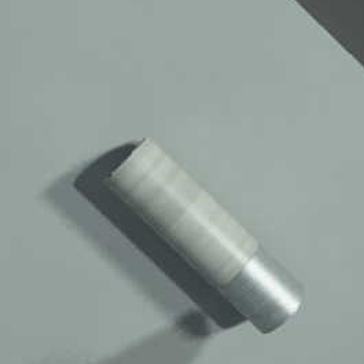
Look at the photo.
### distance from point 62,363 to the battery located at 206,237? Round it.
0.06 m.

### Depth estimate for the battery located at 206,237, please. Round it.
0.16 m.

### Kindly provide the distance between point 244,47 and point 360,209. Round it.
0.05 m.

